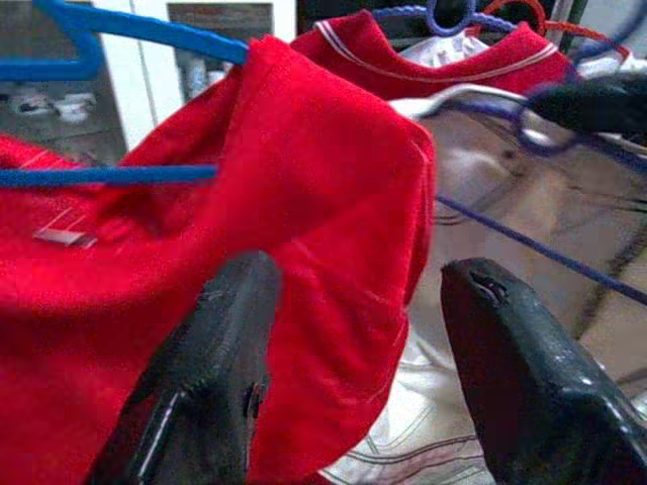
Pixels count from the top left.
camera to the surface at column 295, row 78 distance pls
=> 15.3 cm.
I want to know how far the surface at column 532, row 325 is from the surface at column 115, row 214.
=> 19.0 cm.
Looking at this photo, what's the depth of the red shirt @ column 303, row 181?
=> 15.5 cm.
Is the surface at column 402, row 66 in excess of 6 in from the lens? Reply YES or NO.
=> YES.
